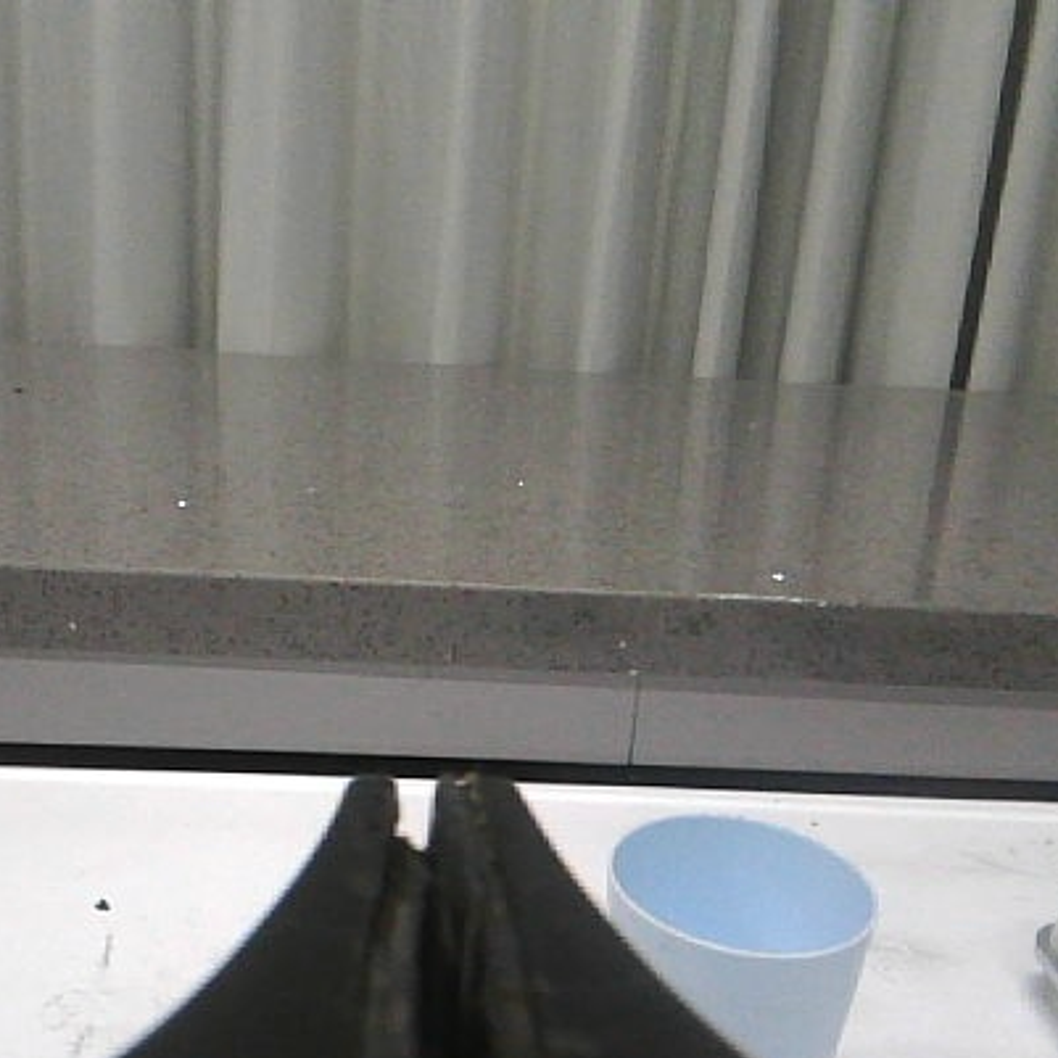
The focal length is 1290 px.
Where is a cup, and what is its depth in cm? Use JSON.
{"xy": [745, 911], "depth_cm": 41.1}
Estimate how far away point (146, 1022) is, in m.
0.426
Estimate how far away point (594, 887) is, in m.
0.521
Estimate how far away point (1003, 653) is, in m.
0.591
